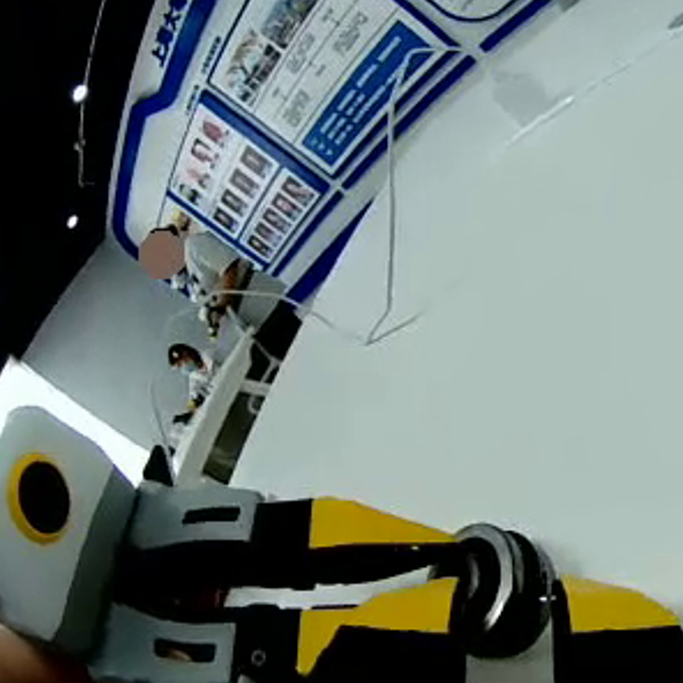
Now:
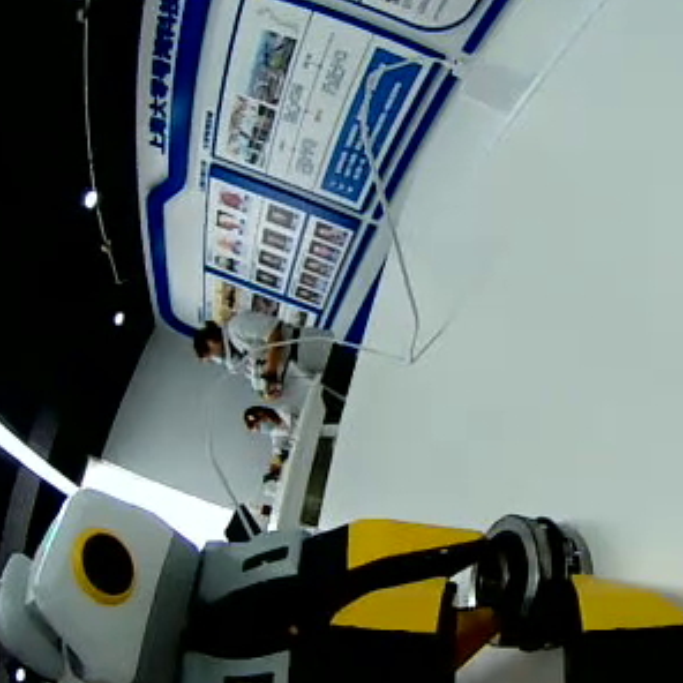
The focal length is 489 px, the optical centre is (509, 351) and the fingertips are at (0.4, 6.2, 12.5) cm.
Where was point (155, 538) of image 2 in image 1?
[95, 473]
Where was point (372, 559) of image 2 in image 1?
[340, 542]
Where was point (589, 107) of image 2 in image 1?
[617, 148]
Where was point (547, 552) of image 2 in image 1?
[521, 565]
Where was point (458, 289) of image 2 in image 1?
[437, 281]
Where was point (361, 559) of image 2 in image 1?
[327, 540]
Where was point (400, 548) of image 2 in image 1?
[371, 536]
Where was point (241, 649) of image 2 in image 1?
[177, 612]
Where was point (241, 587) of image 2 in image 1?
[180, 541]
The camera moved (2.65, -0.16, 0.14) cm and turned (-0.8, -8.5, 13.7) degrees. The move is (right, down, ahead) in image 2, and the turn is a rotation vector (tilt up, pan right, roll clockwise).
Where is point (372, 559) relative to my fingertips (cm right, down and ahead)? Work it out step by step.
Match in image 1: (340, 542)
Lens distortion: noticeable, but triangulation still works here
Without the rotation = (340, 542) rotated by (0.8, 8.5, -13.7) degrees = (464, 553)
Shift in x = 464 - 372 = 92 px
Pixels from centre = 464 - 509 = -45 px
Depth = (focal length * move right - pixels from centre * move ahead) / shift = (489 * 2.65 - (-45) * 0.14) / 92 = (1295.85 - (-6.3)) / 92 = 1302.15 / 92 = 14.2 cm
Right of the camera ~ -4.4 cm
Down from the camera ~ 6.6 cm
From the fingertips = (right, down, depth) - fingertips = (-4.4, 6.6, 14.2) - (0.4, 6.2, 12.5) = (-4.8, 0.4, 1.7) cm
If I closed now, would that point be between the fingertips? no
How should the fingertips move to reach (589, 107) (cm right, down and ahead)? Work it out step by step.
Match in image 1: (617, 148)
Lens distortion: too large to triangulate
Estimated depth ~ 26.0 cm
Right of the camera ~ 4.7 cm
Down from the camera ~ -14.4 cm
From the fingertips = (right, down, depth) - fingertips = (4.7, -14.4, 26.0) - (0.4, 6.2, 12.5) = (4.3, -20.6, 13.5) cm
If I closed now, would that point be between the fingertips? no
